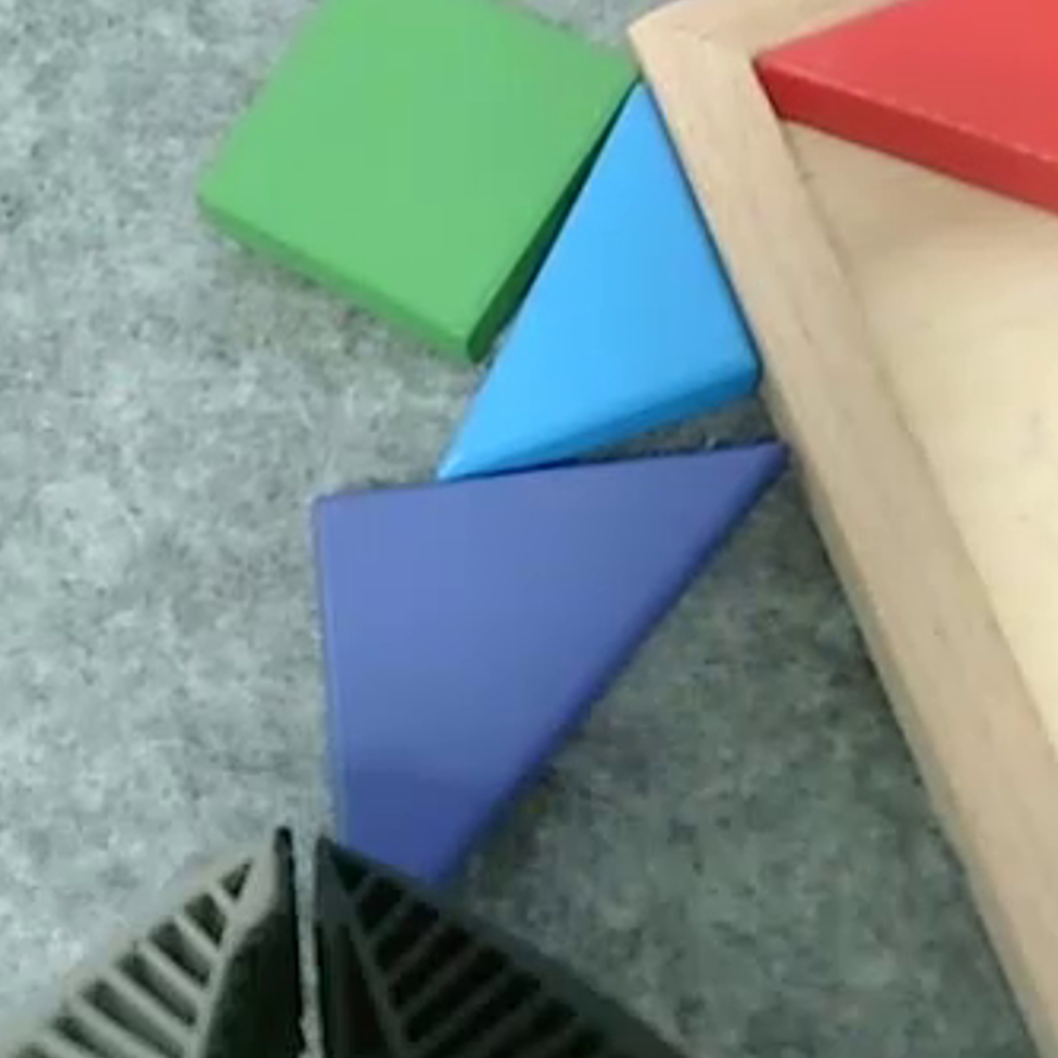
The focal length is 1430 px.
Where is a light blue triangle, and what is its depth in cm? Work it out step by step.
Location: (630, 341)
Edges: (537, 280), (752, 390)
Size in the image = √((752 - 537)² + (390 - 280)²) = 242 px
Real size ≈ 2.4 cm
Depth = focal length × real size / size in the image = 1430 × 2.4 / 242 = 14.2 cm
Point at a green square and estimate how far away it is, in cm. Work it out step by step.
Location: (424, 128)
Edges: (282, 66), (558, 216)
Size in the image = √((558 - 282)² + (216 - 66)²) = 314 px
Real size ≈ 3.5 cm
Depth = focal length × real size / size in the image = 1430 × 3.5 / 314 = 15.9 cm
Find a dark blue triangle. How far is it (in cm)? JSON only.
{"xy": [487, 605], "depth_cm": 13.9}
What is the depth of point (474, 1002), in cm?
10.2
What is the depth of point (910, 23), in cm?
14.7
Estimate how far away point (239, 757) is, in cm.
14.8
